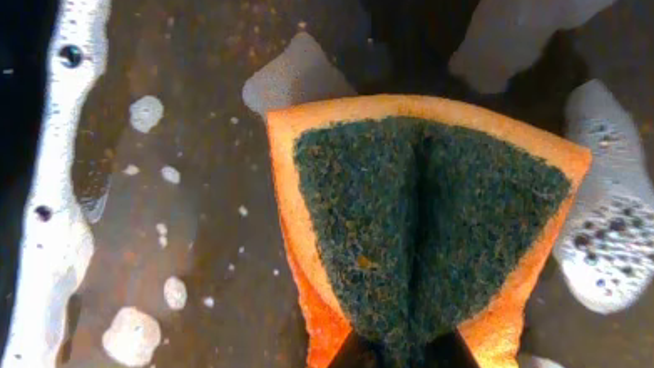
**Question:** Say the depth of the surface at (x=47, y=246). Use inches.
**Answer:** 5.1 inches

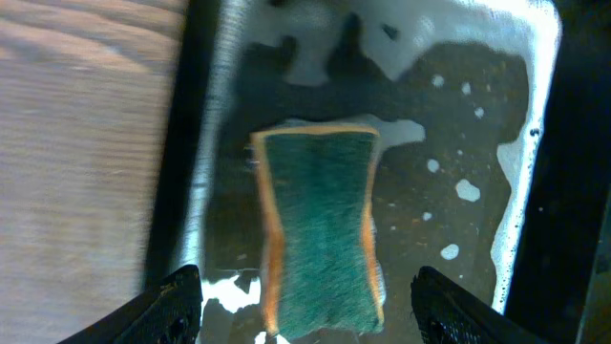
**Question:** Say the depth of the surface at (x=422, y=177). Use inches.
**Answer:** 6.4 inches

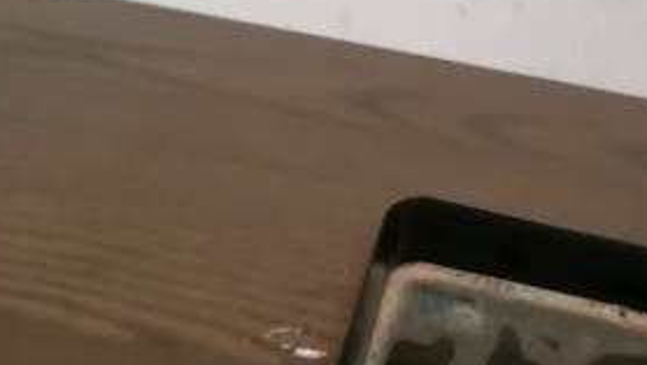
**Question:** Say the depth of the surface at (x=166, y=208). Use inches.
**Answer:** 15.8 inches

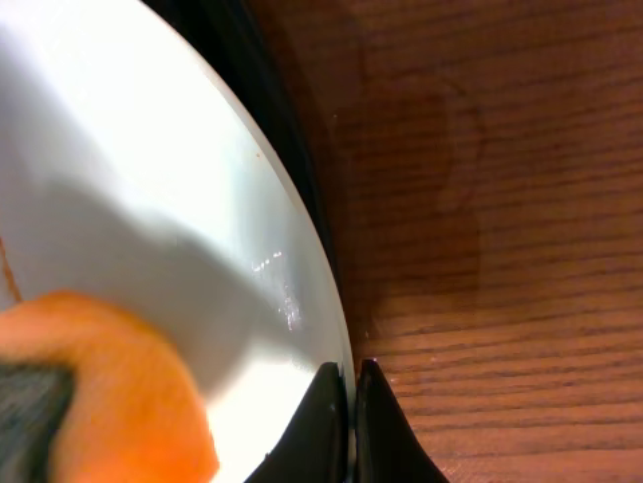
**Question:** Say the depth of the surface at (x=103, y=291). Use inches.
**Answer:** 4.8 inches

